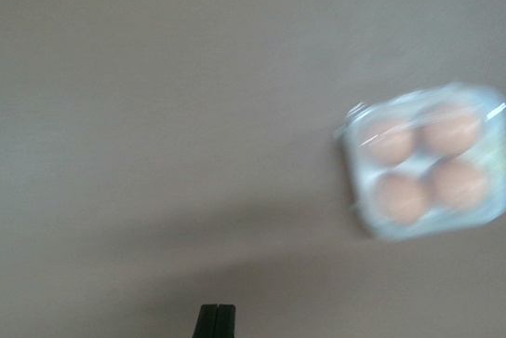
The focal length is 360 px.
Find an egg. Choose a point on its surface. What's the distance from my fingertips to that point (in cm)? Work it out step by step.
Where the fingertips would meet: pixel (218, 325), depth ≈ 16.4 cm
Egg: pixel (459, 184), depth ≈ 26.5 cm
Ahead = object depth − fingertip depth = 26.5 − 16.4 = 10.1 cm
Right of the fingertips ≈ 17.2 cm
Down from the fingertips ≈ -6.6 cm
Straight-line distance = √(ahead² + right² + down²) = √(10.1² + 17.2² + (-6.6)²) = 21.0 cm
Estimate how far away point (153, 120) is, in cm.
33.9
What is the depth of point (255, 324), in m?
0.36
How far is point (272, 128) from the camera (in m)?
0.33
